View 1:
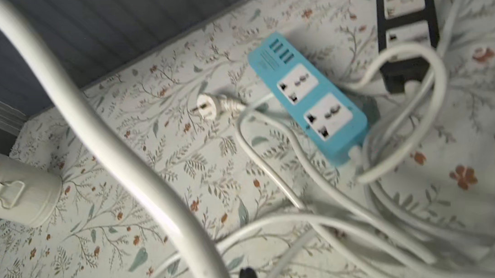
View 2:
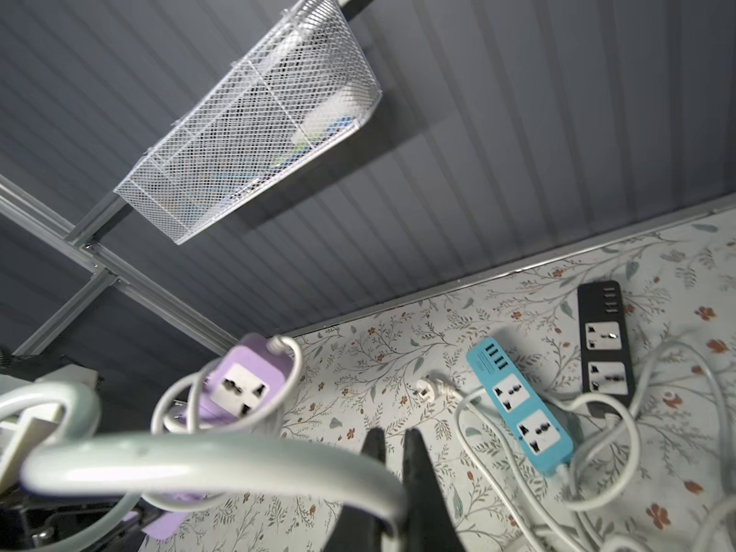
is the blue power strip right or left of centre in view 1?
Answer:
right
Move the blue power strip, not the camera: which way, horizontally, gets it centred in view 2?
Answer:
left
